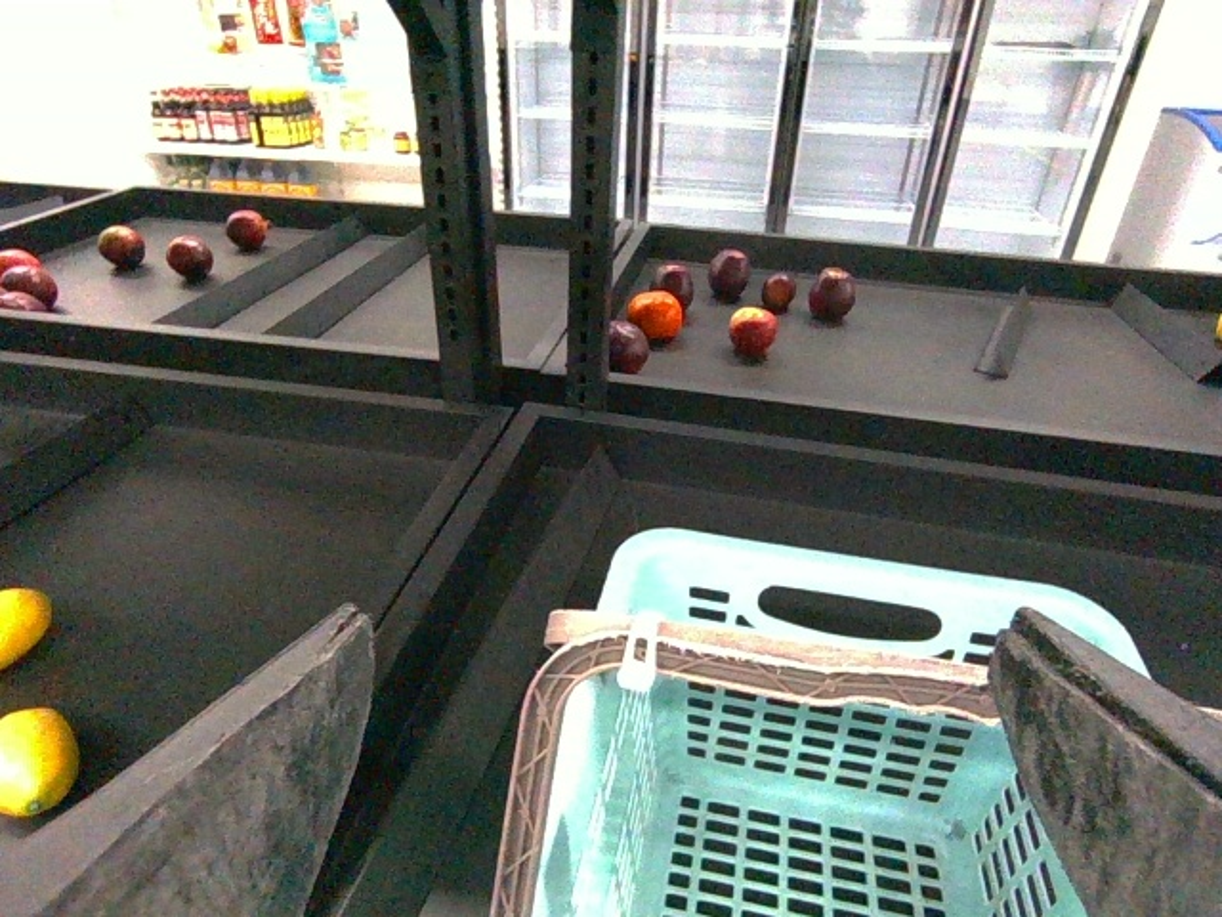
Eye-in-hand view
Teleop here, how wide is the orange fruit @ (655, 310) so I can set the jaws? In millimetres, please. 90
